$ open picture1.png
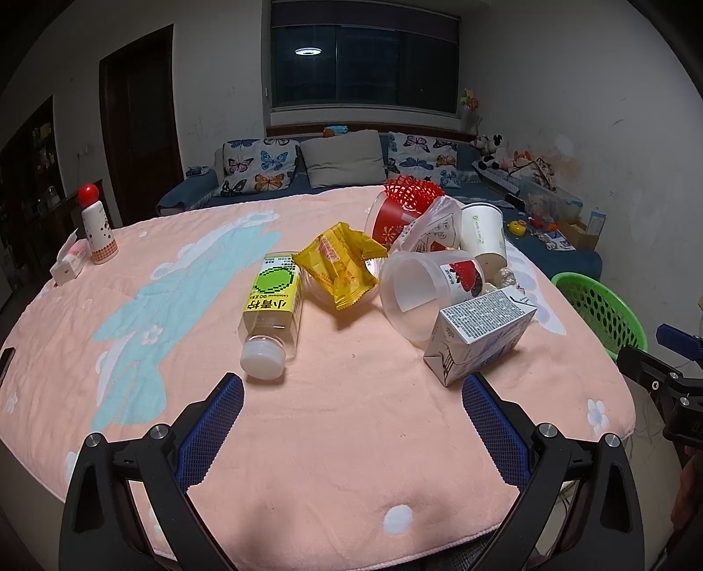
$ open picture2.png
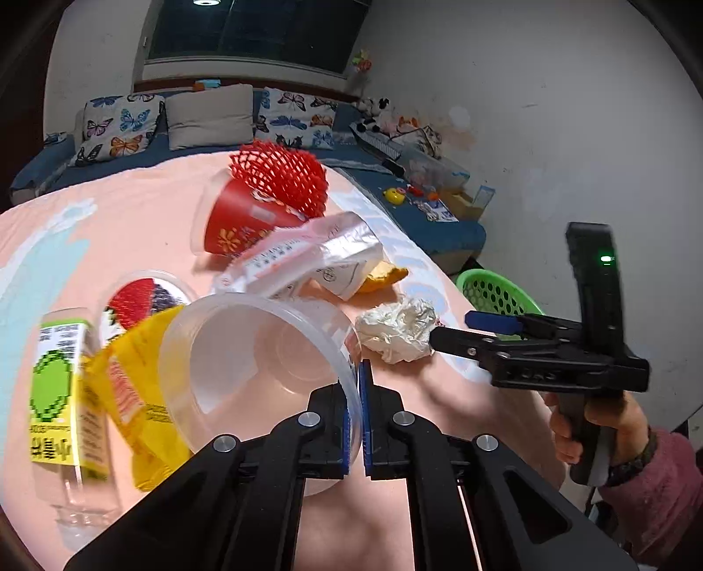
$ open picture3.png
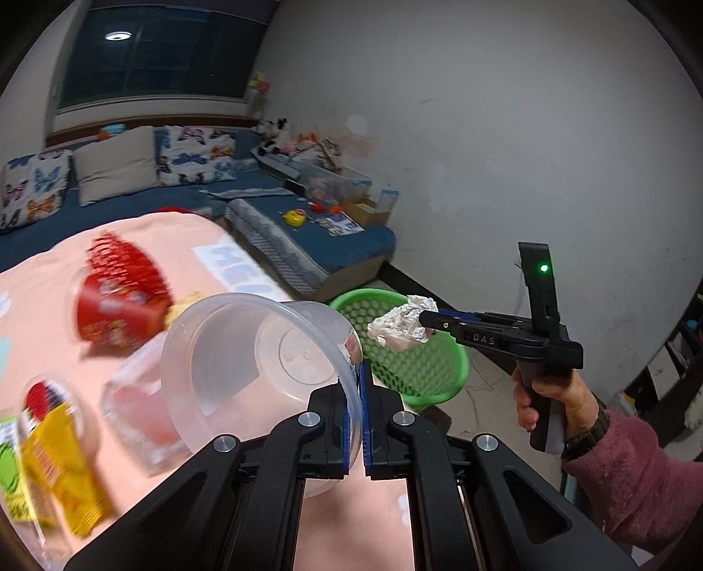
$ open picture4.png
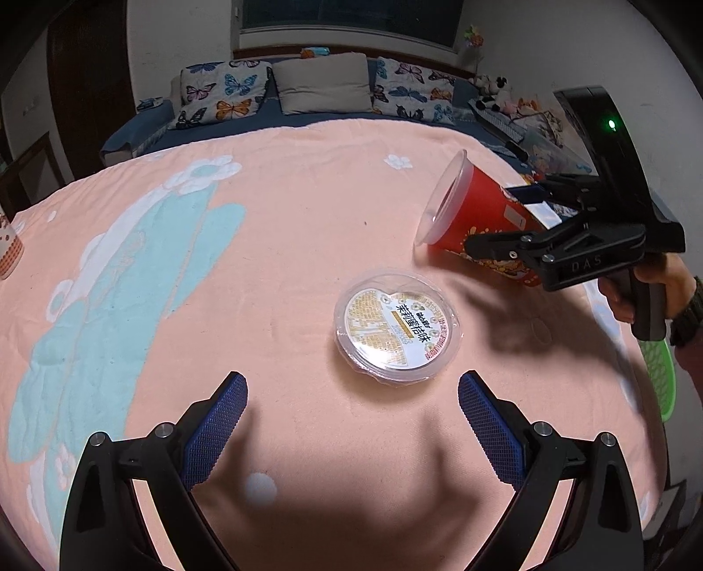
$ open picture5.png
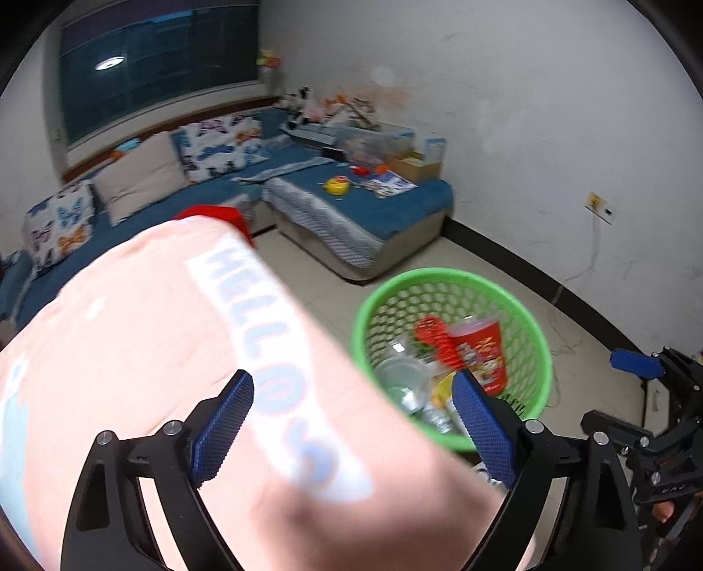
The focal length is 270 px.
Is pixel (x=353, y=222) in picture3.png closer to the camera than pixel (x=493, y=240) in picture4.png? No.
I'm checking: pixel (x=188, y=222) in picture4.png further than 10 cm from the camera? Yes.
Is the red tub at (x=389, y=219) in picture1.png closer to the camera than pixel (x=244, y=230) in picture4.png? No.
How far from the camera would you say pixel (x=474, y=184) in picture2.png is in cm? Roughly 155.5 cm.
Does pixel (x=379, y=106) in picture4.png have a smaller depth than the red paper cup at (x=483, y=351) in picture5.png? No.
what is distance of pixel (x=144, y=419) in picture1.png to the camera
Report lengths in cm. Roughly 19.4 cm.
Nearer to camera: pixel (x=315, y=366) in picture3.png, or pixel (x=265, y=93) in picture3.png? Pixel (x=315, y=366) in picture3.png.
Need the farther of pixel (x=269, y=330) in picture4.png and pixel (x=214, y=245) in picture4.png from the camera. Pixel (x=214, y=245) in picture4.png.
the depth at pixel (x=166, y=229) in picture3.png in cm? Roughly 42.7 cm.
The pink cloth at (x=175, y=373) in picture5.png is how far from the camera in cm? Roughly 22.8 cm.
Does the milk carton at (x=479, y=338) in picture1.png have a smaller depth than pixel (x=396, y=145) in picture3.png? Yes.
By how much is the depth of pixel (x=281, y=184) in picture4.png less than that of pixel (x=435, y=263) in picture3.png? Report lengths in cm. 137.5 cm.
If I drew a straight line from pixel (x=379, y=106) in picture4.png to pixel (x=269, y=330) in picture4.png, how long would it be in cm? Roughly 181.0 cm.
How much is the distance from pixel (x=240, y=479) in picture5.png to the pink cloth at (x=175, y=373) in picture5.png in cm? Roughly 12.8 cm.
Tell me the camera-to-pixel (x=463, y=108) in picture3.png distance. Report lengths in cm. Roughly 119.5 cm.
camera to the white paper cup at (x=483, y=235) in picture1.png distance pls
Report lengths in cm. Roughly 29.4 cm.
